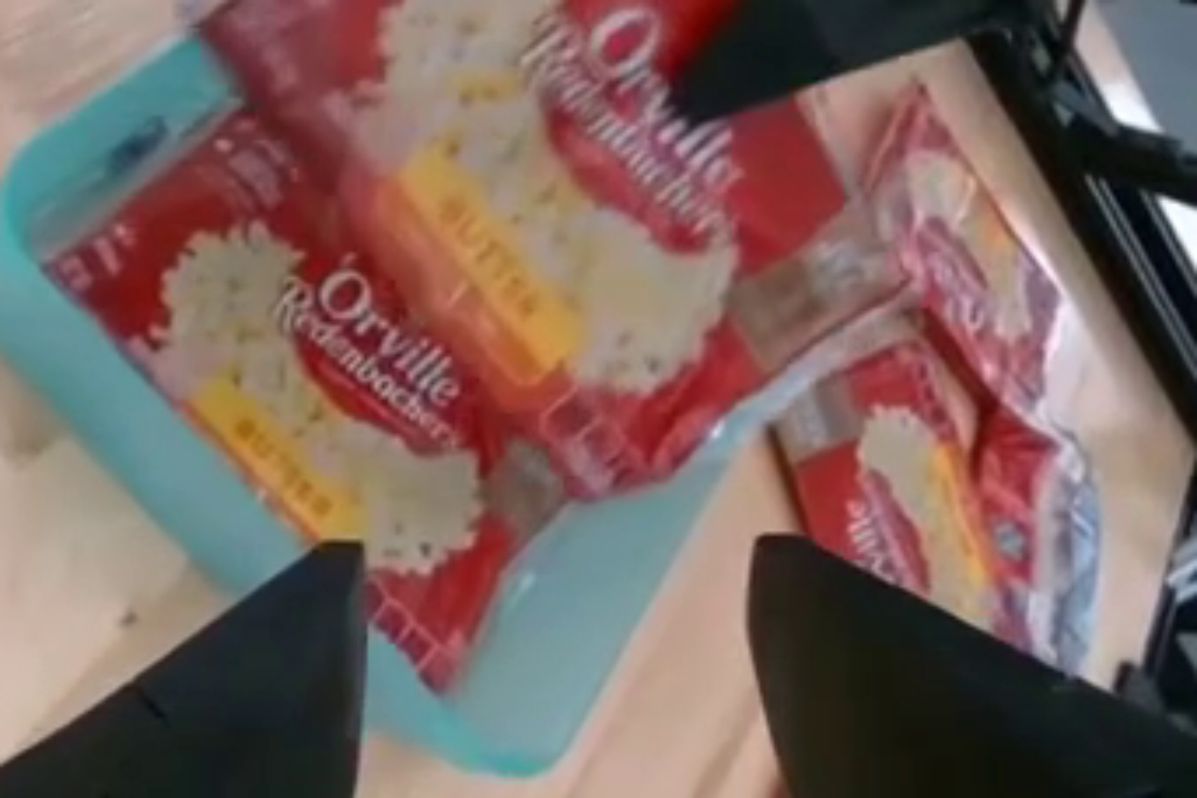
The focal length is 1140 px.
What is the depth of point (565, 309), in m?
0.267
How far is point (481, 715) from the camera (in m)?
0.307
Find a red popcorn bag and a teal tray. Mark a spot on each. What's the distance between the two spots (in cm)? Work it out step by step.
Red popcorn bag: at (253, 313), depth ≈ 30.8 cm
Teal tray: at (502, 726), depth ≈ 29.5 cm
Offset in the image plane ≈ 12.7 cm
Depth offset = 30.8 - 29.5 = 1.3 cm
Straight-line distance = √(offset in the image plane² + depth offset²) = √(12.7² + 1.3²) = 12.8 cm
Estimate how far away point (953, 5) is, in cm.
24.7
